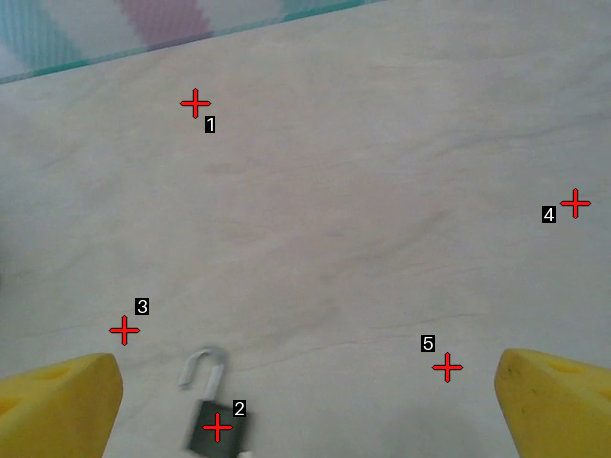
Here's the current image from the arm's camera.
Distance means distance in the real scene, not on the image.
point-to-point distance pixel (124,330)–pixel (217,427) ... 4 inches
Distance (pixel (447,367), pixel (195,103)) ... 12 inches
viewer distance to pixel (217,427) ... 9 inches
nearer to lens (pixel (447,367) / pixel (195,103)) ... pixel (447,367)
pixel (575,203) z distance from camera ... 9 inches
